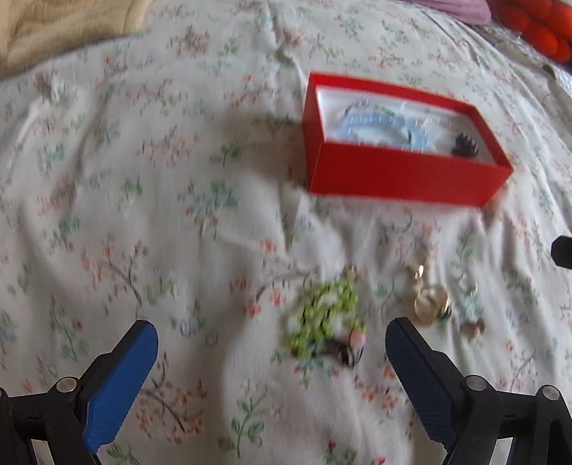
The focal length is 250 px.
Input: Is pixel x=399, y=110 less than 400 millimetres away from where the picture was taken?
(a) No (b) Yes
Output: b
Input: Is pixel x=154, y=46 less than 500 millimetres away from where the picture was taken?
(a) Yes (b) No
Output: a
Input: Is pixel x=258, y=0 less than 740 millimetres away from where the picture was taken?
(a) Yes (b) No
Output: a
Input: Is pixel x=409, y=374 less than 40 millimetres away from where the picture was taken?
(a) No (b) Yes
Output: a
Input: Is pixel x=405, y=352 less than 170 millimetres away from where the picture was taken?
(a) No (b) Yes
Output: b
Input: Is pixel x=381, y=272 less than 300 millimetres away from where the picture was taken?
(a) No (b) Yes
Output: b
